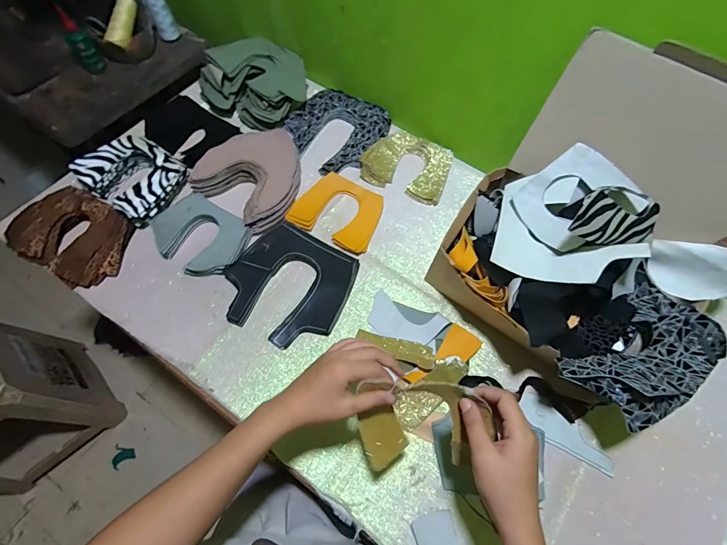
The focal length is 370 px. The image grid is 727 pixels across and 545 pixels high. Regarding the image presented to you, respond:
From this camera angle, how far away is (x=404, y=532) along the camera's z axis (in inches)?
17.63

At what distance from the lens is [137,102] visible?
77.7 centimetres

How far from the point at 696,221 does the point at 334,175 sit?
1.760ft

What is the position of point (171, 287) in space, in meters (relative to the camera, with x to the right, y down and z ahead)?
(-0.307, 0.026, 0.593)

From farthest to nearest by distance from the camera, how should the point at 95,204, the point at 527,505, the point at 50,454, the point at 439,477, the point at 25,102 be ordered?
the point at 50,454
the point at 25,102
the point at 95,204
the point at 439,477
the point at 527,505

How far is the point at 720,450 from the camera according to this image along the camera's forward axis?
476 mm

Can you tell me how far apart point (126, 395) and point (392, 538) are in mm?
1077

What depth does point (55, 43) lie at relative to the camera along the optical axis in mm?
792

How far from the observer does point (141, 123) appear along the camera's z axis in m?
0.709

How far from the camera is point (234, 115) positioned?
0.754 m

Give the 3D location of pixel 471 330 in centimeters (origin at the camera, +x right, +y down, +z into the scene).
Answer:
(16.9, 9.2, 56.7)

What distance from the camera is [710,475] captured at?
46.4cm

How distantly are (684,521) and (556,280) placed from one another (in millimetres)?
346

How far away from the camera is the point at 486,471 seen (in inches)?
12.15

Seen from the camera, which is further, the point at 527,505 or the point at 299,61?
the point at 299,61

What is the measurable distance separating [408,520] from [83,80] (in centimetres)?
99.6

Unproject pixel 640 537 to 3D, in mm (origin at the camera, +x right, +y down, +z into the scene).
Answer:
(347, 333, 443)

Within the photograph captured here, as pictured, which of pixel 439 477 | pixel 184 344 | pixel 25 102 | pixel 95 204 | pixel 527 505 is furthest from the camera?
pixel 25 102

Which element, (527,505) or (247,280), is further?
(247,280)

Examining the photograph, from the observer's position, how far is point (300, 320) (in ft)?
1.831

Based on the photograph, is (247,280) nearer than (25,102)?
Yes

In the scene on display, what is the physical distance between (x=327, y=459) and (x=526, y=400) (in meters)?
0.289

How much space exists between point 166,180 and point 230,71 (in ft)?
0.819
